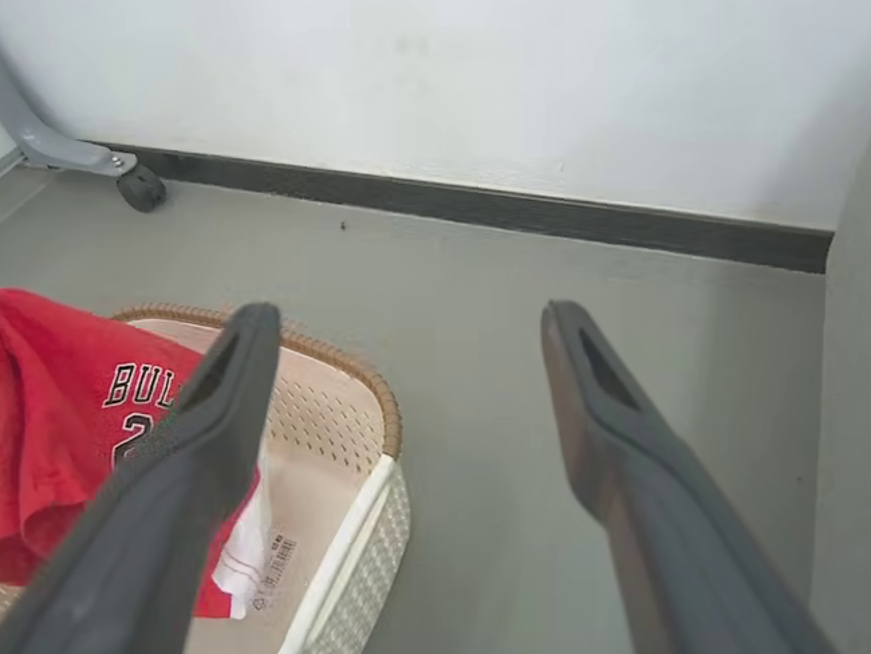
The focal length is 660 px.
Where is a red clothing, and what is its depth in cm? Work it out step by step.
Location: (81, 375)
Endpoints: (3, 582), (90, 314)
Apparent span = √((90 − 3)² + (582 − 314)²) = 282 px
Real span ≈ 13.7 cm
Depth = focal length × real span / apparent span = 660 × 13.7 / 282 = 32.1 cm
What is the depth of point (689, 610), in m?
0.067
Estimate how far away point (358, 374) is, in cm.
42.8
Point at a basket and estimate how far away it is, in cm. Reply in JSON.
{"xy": [361, 523], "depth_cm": 34.9}
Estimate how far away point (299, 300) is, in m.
0.696
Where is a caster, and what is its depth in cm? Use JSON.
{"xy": [141, 188], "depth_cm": 83.9}
